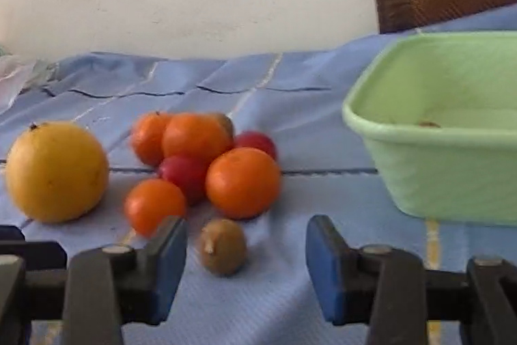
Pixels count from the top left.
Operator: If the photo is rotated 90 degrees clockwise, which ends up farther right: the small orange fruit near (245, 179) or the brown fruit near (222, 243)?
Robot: the small orange fruit
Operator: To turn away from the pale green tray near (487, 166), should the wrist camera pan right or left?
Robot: left
